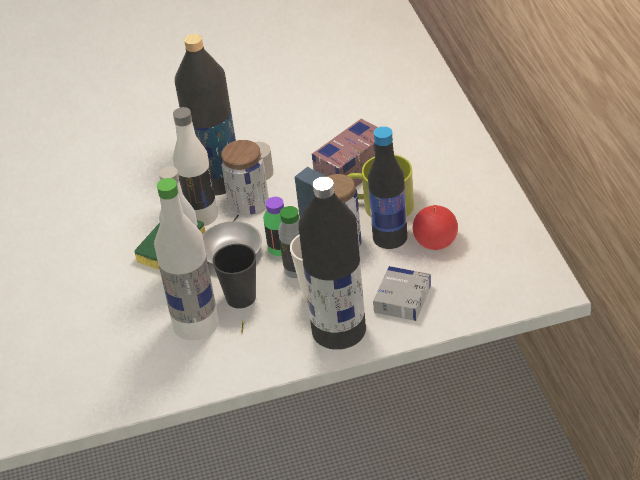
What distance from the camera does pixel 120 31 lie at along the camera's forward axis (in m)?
2.932

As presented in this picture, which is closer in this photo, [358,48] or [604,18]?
[604,18]

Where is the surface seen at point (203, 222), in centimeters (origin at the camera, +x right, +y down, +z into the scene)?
(-20.3, -3.0, 242.9)

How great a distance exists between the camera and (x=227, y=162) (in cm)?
239.9

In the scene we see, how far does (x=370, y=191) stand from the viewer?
231.4 centimetres

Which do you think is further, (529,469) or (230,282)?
(529,469)

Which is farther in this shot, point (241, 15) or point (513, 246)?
point (241, 15)

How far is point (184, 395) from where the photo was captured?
85.71 inches

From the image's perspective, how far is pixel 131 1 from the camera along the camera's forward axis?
118.62 inches

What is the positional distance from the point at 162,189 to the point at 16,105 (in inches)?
31.84

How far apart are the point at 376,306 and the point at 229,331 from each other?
0.795ft

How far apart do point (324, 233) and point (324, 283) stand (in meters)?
0.098

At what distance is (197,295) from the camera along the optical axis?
7.214ft

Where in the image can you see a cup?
(236, 274)

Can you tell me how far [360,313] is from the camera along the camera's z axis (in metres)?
2.196

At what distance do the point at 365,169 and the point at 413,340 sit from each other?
1.163ft

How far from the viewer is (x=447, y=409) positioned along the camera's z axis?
302.6 cm

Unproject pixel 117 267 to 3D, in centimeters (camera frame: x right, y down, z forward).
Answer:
(-34.8, 4.7, 240.3)
